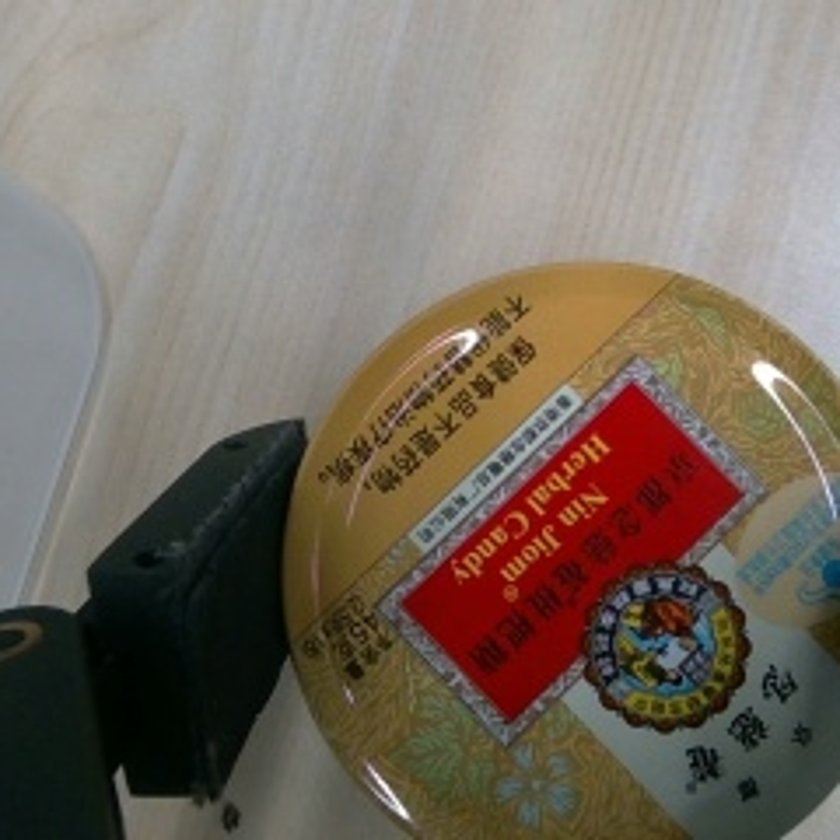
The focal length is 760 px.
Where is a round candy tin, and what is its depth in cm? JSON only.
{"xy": [593, 586], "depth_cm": 7.9}
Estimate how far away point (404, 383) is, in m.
0.082
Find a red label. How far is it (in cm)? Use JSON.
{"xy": [631, 495], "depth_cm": 7.9}
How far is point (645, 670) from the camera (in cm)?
7.8
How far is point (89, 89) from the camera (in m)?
0.132
